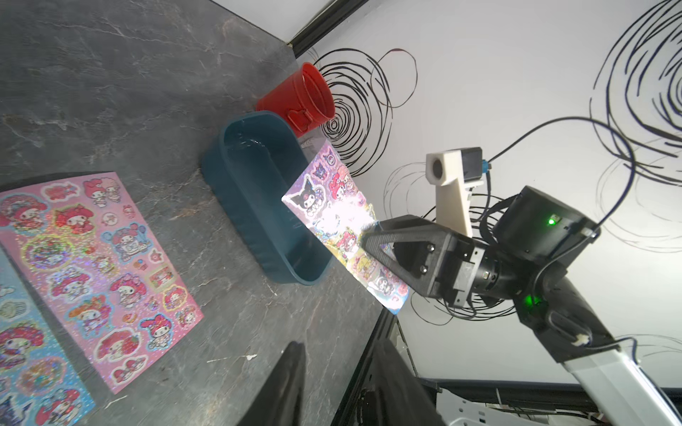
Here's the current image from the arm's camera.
1. Looking at the fingertips, which is closer: the pink sticker sheet at pixel (81, 244) or the red cup at pixel (302, 101)?
pink sticker sheet
2. How close are the fingertips to the dark teal storage box at pixel (254, 163), distance-wise (millimetres)? Number only.
357
